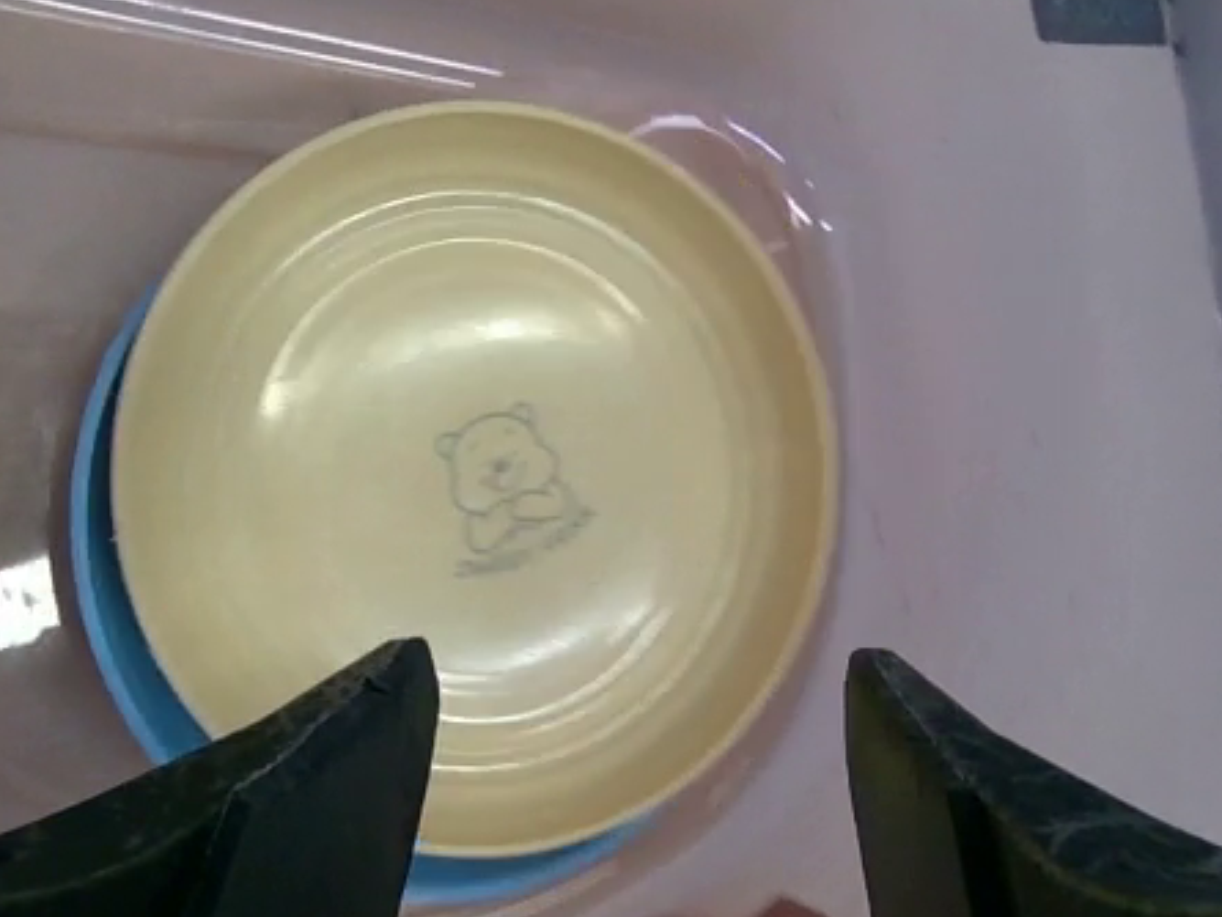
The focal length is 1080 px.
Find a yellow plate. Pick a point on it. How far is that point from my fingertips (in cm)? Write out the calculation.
Where the fingertips would meet: pixel (635, 670), depth: about 14.9 cm
Yellow plate: pixel (479, 470), depth: about 30.8 cm
Forward = object depth - fingertip depth = 30.8 - 14.9 = 15.9 cm
Right of the fingertips: about -5.0 cm
Down from the fingertips: about -3.9 cm
Distance = sqrt(forward^2 + right^2 + down^2) = sqrt(15.9^2 + (-5.0)^2 + (-3.9)^2) = 17.1 cm
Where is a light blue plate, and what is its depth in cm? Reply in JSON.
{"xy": [100, 599], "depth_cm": 24.8}
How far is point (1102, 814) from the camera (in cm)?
8.6
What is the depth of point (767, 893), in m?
0.380
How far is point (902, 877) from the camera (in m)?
0.114
